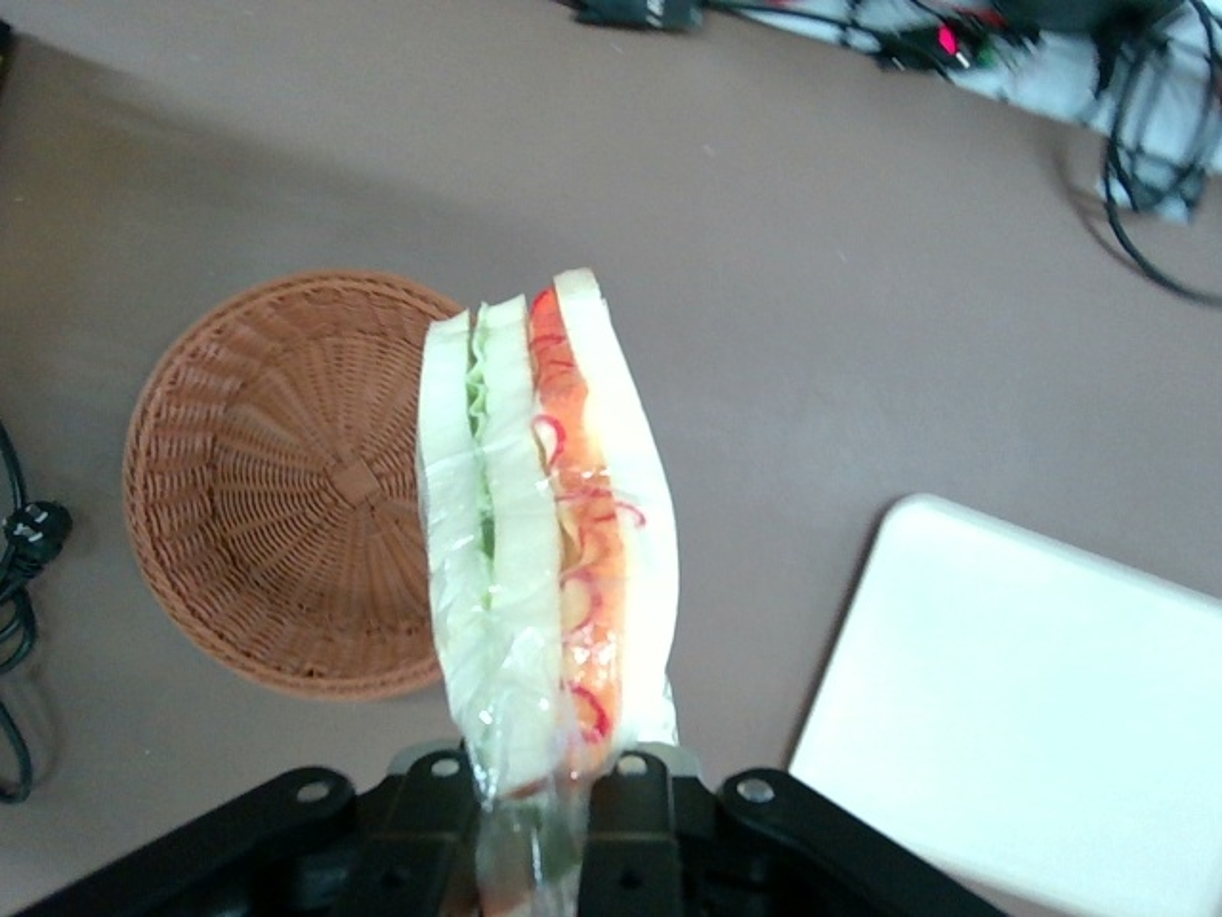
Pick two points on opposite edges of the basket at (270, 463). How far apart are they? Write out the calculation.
Physical span ≈ 27.7 cm
Edge pixels: (274, 686), (298, 276)
Span in pixels = sqrt((298 - 274)^2 + (686 - 276)^2) = 411 px
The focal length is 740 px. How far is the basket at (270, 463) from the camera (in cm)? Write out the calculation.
Distance from the camera = focal length * physical span / span in pixels = 740 * 27.7 / 411 = 49.9 cm
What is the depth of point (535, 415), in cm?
16.6
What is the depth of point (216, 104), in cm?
53.8
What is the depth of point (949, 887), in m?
0.090
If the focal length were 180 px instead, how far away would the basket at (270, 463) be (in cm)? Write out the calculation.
Distance from the camera = focal length * physical span / span in pixels = 180 * 27.7 / 411 = 12.1 cm
